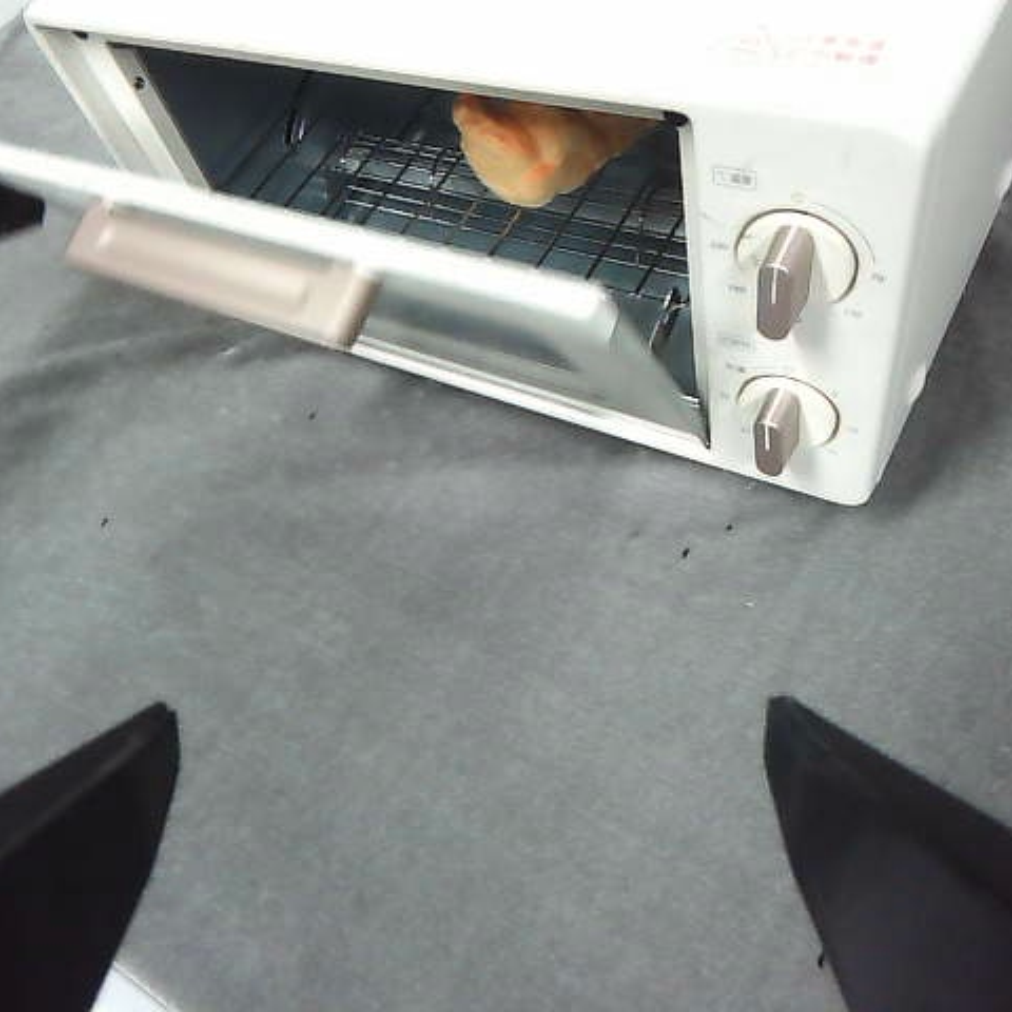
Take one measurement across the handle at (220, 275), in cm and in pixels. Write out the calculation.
Actual size ≈ 2.7 cm
Endpoints: (210, 308), (232, 237)
Size in the image = √((232 − 210)² + (308 − 237)²) = 74 px
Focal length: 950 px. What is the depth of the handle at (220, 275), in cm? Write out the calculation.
Distance from the camera = focal length × actual size ÷ size in the image = 950 × 2.7 ÷ 74 = 34.7 cm
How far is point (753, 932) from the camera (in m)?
0.328
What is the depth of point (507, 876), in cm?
35.8
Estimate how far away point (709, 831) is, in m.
0.349
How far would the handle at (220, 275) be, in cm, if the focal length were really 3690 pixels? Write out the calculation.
Distance from the camera = focal length × actual size ÷ size in the image = 3690 × 2.7 ÷ 74 = 134.6 cm
